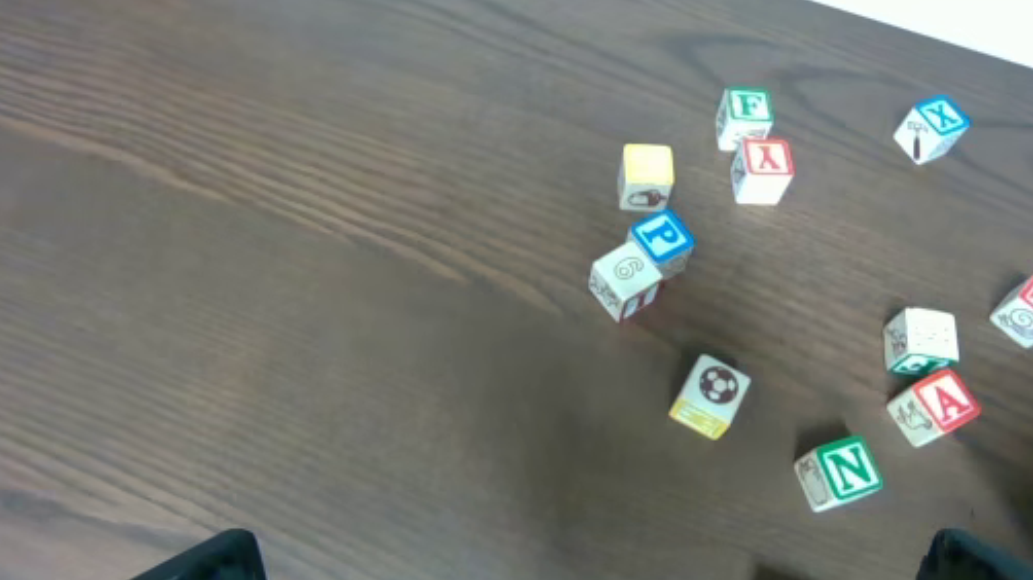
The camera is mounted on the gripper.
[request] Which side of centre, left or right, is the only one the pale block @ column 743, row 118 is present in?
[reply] Right
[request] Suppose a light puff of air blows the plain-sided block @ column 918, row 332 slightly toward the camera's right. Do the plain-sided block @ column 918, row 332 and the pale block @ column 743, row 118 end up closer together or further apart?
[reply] Further apart
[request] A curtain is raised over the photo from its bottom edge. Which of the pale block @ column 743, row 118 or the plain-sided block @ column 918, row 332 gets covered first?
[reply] The plain-sided block
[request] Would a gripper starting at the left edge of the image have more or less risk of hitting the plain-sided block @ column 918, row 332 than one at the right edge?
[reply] Less
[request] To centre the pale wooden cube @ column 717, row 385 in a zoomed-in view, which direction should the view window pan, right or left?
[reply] Right
